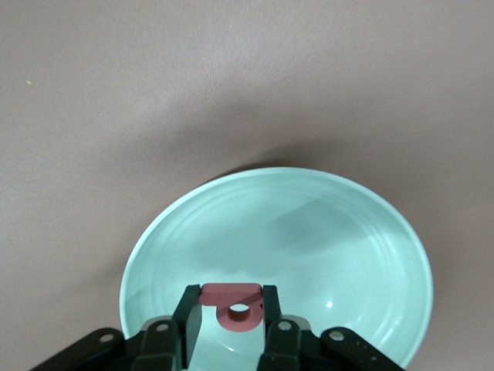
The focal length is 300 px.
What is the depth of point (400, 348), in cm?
20.4
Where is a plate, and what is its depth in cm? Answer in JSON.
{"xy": [307, 232], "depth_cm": 19.5}
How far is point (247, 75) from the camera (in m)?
0.174
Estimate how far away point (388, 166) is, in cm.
19.1
